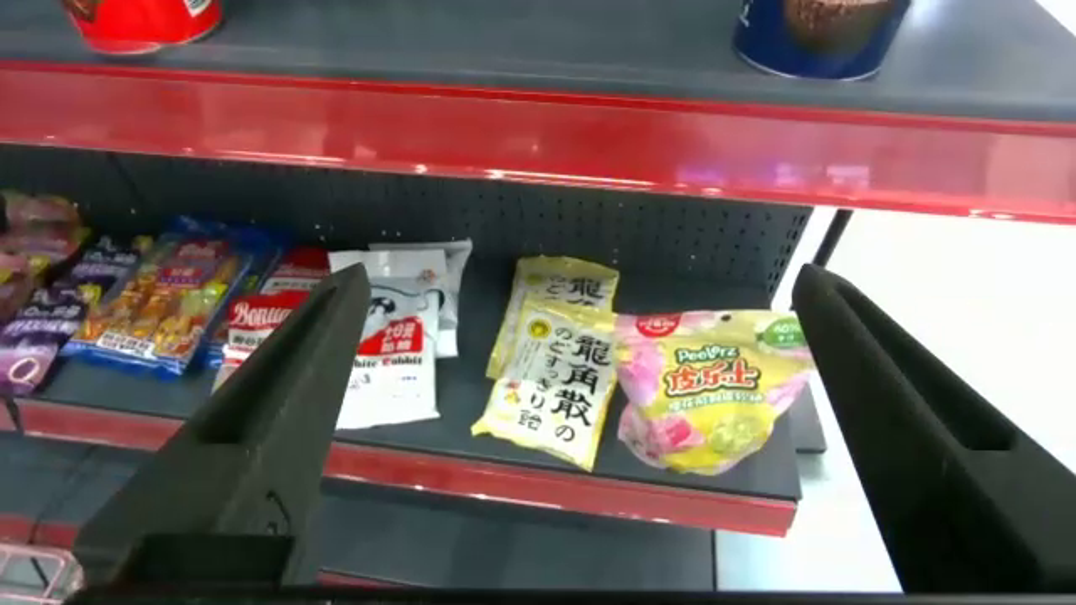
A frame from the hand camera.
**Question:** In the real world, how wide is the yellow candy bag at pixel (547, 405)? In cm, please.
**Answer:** 12.0

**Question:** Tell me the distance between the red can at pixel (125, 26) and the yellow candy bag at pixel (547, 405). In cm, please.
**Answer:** 45.6

